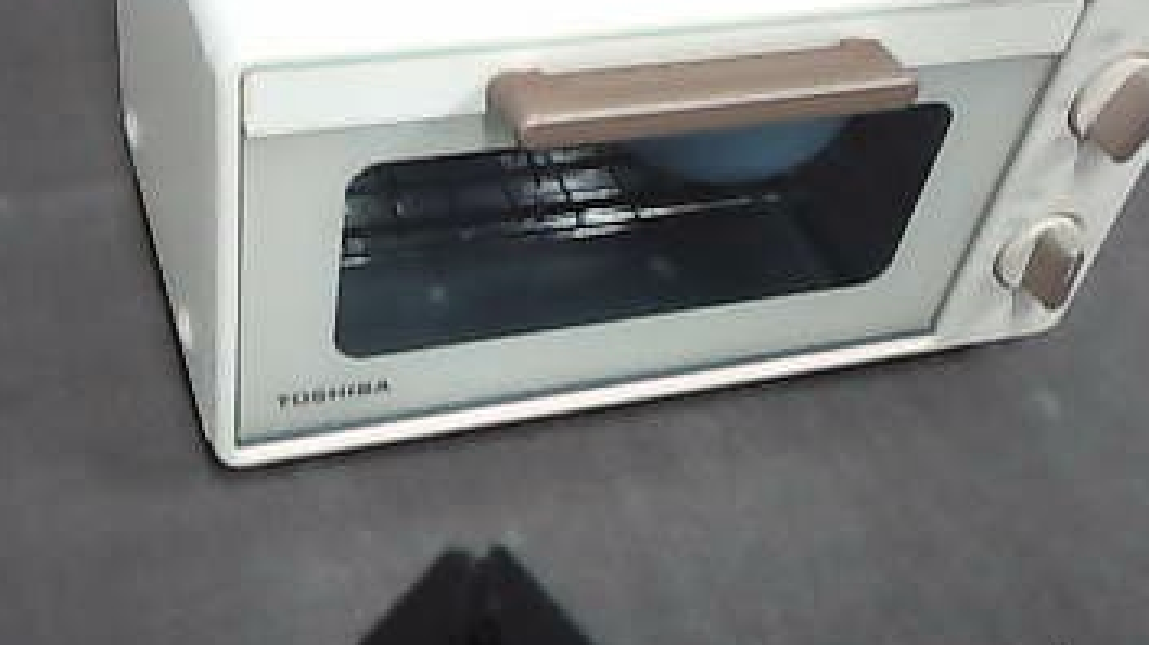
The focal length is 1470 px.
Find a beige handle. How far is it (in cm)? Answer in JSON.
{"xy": [701, 96], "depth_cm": 44.1}
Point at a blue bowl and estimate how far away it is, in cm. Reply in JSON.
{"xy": [743, 151], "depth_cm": 52.7}
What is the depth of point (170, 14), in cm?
47.2
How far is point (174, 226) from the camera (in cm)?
54.5
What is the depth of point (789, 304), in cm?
56.9
